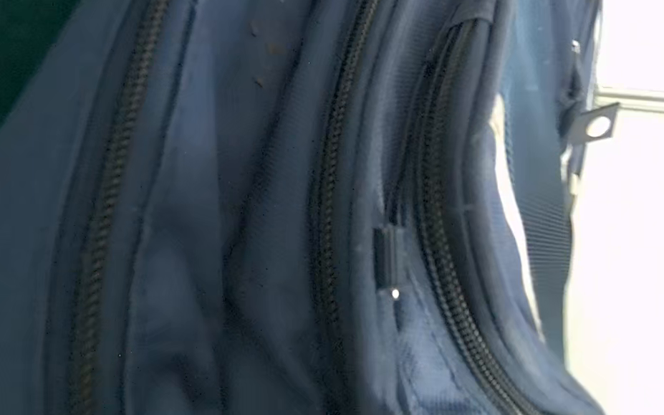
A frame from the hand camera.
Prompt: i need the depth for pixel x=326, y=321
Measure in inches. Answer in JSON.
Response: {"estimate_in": 3.7}

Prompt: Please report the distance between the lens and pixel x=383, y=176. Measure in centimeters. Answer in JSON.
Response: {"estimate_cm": 10.2}

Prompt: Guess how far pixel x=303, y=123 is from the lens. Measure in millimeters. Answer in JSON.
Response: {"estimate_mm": 103}

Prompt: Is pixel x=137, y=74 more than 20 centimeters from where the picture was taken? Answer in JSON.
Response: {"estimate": false}

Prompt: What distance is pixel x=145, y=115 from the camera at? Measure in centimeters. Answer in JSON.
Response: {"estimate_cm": 8.5}

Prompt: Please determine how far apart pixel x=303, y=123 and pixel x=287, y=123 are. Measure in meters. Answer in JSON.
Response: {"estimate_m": 0.004}

